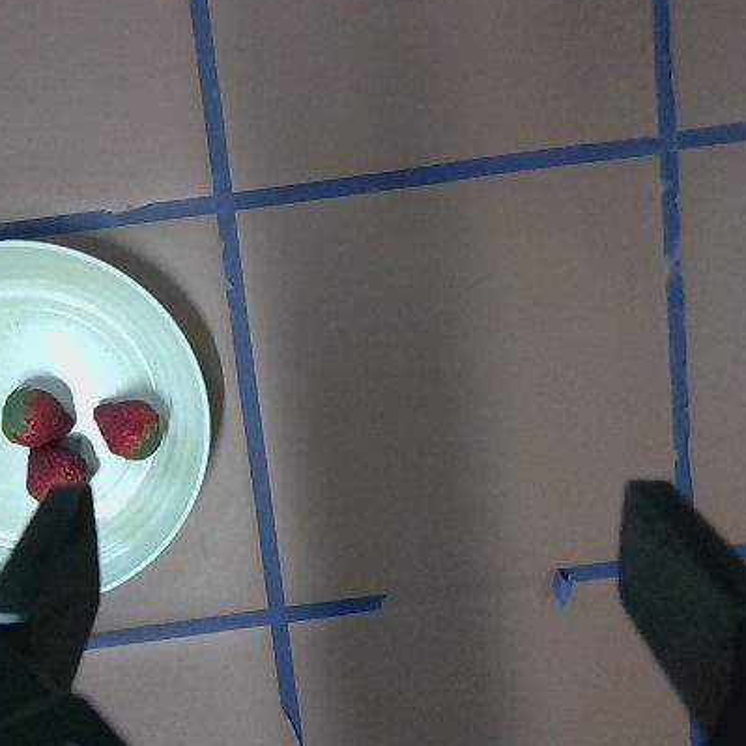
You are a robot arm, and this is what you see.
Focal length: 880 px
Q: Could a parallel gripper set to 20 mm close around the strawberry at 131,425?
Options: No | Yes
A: No
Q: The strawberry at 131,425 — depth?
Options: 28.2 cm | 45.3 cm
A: 45.3 cm
